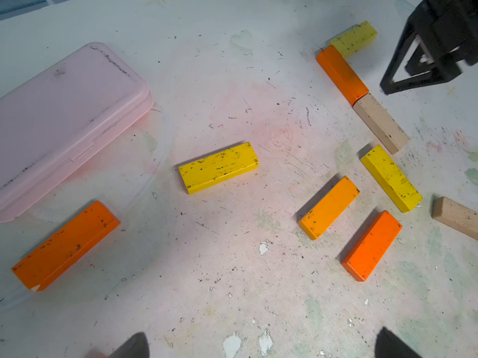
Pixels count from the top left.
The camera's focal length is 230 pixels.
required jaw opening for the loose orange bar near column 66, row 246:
3.3 cm
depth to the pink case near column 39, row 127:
22.6 cm
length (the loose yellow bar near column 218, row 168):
8.9 cm
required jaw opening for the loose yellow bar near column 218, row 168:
3.5 cm
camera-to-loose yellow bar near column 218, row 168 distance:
26.6 cm
